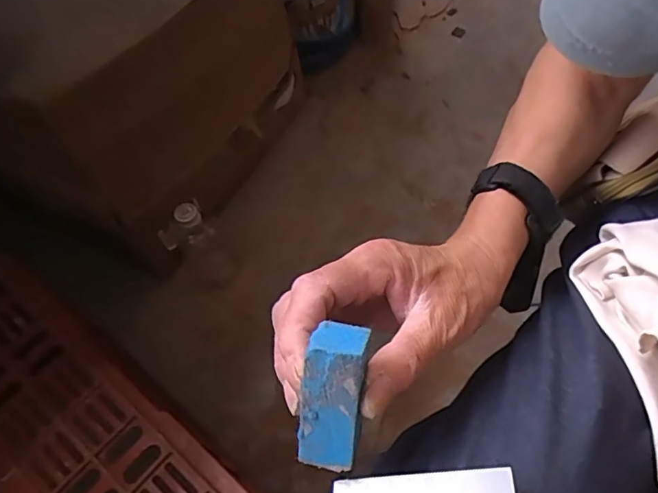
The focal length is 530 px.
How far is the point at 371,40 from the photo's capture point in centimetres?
110.8

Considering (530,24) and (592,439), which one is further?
(530,24)

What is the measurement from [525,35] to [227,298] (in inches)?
31.60

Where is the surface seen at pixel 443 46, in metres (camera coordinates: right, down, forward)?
(0.243, -0.421, 1.075)

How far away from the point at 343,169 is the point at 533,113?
606mm

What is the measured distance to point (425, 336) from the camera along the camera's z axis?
26.1 centimetres

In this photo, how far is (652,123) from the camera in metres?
0.407

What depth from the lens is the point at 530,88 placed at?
1.277 feet

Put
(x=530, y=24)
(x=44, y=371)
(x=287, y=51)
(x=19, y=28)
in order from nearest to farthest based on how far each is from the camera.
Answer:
1. (x=44, y=371)
2. (x=19, y=28)
3. (x=287, y=51)
4. (x=530, y=24)

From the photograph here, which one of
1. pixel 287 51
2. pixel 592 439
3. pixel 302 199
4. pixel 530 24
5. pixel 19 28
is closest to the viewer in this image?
pixel 592 439

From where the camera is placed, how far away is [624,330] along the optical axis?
0.302 meters

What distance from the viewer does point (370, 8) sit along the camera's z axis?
106.9cm

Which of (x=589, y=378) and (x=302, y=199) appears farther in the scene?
(x=302, y=199)

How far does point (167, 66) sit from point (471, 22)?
2.376 feet

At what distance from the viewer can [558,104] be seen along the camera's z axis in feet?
1.214

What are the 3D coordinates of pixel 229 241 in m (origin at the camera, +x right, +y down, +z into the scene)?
(-0.155, -0.009, 0.866)

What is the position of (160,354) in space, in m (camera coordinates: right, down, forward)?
(-0.238, 0.155, 0.801)

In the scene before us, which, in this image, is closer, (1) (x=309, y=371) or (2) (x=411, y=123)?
(1) (x=309, y=371)

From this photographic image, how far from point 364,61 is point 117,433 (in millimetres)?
863

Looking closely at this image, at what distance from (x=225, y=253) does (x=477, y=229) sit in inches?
23.15

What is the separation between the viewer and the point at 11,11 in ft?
2.255

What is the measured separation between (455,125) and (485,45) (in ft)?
0.716

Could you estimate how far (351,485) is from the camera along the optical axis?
24.7cm
